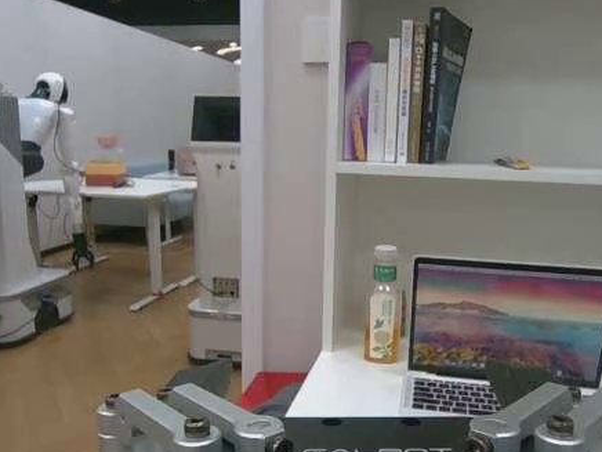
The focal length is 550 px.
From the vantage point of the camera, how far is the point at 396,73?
927 mm

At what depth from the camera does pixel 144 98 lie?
5.232m

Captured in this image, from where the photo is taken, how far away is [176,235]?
5.429 m

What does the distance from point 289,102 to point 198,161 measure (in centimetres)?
120.5

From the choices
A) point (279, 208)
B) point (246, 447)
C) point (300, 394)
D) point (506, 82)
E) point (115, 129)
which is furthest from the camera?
point (115, 129)

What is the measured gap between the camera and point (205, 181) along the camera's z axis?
231.3 centimetres

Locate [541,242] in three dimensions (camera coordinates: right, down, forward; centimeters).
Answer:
(49.3, 3.4, 108.4)

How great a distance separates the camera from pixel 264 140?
1204mm

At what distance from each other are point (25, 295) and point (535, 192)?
8.635 feet

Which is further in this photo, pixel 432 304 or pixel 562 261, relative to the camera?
pixel 562 261

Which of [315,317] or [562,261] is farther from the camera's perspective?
[315,317]

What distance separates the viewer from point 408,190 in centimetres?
113.6

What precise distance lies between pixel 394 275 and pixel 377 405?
0.750 ft

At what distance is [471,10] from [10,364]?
2571mm

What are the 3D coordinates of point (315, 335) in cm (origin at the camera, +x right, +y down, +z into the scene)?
(3.4, 25.2, 125.1)

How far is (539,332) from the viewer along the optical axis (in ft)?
2.645

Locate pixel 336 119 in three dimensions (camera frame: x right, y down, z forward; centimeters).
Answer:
(5.9, -17.7, 91.3)

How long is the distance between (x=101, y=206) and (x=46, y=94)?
6.946 ft

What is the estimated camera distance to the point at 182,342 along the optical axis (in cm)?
290.8

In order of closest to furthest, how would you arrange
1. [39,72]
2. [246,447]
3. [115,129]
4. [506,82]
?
[246,447]
[506,82]
[39,72]
[115,129]

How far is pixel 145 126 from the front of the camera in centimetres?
529.0

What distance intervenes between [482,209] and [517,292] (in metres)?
0.339

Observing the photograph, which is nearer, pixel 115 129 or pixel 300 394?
pixel 300 394
